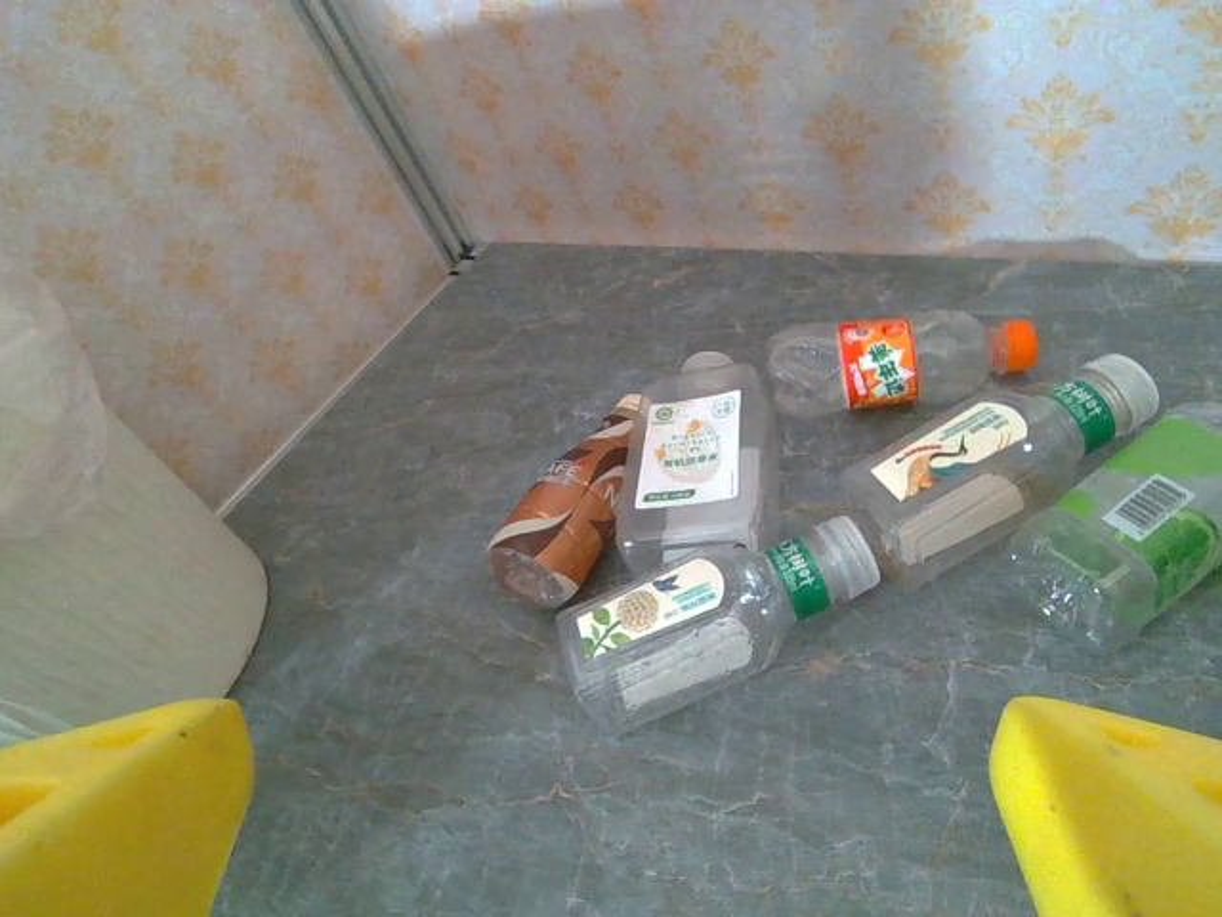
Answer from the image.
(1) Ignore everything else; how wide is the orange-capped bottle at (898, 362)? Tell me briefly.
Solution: That'd be about 2.0 inches.
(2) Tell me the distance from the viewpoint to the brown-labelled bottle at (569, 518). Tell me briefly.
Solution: The brown-labelled bottle at (569, 518) sits about 17.4 inches away.
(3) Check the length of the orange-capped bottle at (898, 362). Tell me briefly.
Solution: That's around 6.2 inches.
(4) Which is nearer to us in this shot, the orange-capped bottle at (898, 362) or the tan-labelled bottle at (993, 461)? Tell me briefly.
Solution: The closer one is the tan-labelled bottle.
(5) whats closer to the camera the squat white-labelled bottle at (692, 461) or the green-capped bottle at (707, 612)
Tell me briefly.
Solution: The green-capped bottle is closer.
